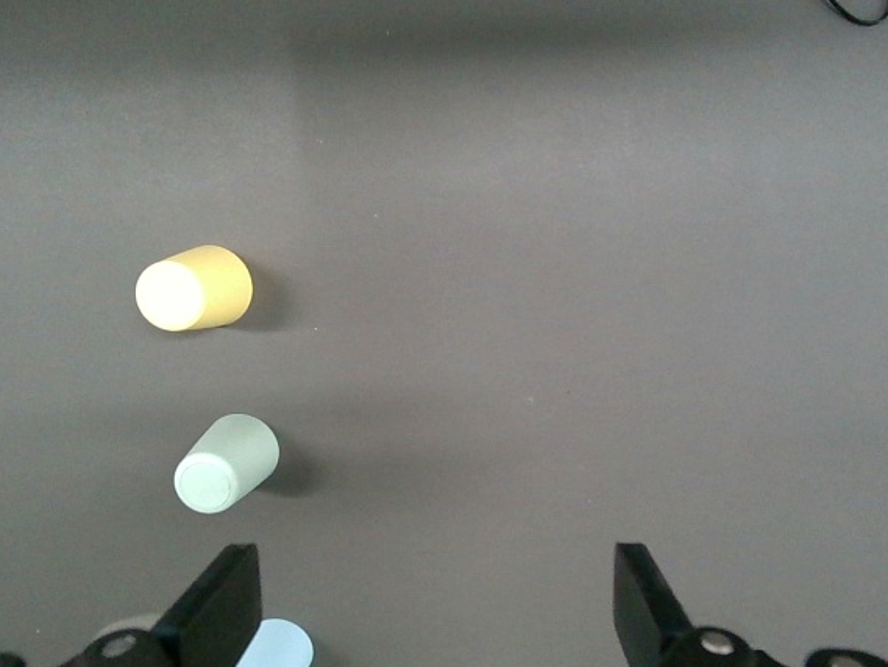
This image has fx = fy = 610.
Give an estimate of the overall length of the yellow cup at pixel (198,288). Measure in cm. 10.2 centimeters
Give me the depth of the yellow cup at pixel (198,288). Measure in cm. 48.8 centimeters
